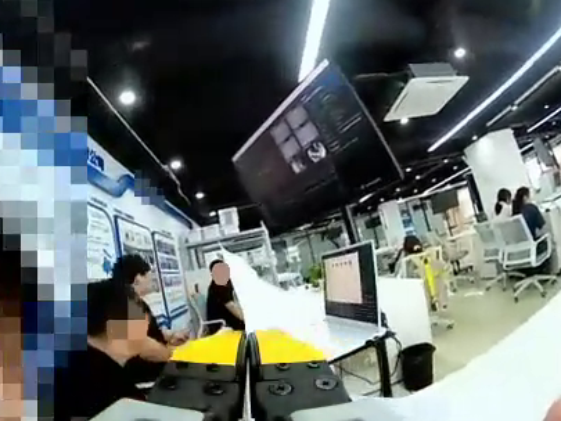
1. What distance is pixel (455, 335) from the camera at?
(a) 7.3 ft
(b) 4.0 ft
a
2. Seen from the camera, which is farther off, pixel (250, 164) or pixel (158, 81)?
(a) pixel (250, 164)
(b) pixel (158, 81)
b
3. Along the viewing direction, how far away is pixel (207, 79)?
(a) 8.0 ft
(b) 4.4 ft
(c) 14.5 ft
a
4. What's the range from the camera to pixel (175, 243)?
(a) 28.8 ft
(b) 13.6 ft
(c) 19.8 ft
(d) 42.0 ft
b
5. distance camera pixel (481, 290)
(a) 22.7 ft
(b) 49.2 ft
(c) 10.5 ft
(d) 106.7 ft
c
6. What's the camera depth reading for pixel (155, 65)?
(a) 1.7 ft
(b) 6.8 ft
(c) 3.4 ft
b
